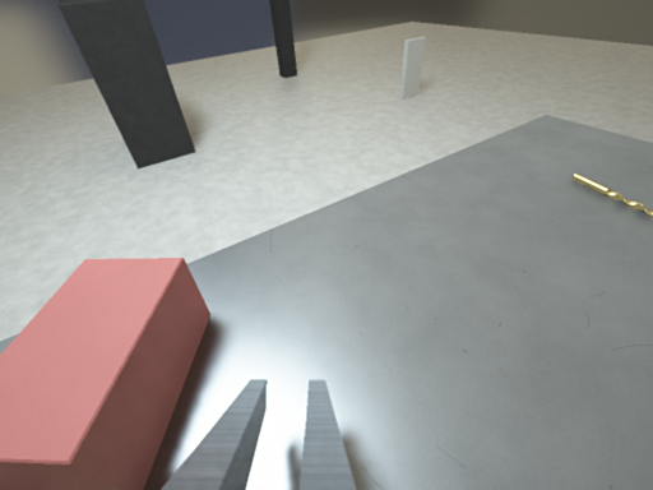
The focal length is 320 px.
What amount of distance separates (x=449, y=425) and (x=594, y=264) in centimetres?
13.3

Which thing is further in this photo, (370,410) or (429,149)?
(429,149)

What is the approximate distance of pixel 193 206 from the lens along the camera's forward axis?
54.92 inches

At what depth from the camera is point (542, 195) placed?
23.5 centimetres

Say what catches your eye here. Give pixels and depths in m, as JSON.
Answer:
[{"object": "block", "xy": [98, 375], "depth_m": 0.102}]

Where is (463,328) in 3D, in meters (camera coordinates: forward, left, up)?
(0.156, -0.067, -0.041)

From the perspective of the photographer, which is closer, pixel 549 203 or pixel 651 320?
pixel 651 320

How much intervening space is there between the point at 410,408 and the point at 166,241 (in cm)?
126.5

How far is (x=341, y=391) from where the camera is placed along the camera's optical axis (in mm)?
136

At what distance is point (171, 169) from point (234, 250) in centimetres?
169.6

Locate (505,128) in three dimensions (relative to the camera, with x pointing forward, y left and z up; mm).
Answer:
(1817, -1015, 661)

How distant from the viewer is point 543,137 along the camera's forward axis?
0.309 meters

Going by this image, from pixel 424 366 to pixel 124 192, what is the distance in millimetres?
1734

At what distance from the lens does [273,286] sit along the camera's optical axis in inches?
7.23

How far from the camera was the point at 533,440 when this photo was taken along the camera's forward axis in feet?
0.388

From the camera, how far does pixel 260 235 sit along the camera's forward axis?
220 mm

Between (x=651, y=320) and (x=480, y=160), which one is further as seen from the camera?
(x=480, y=160)

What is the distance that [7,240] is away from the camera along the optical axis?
50.55 inches
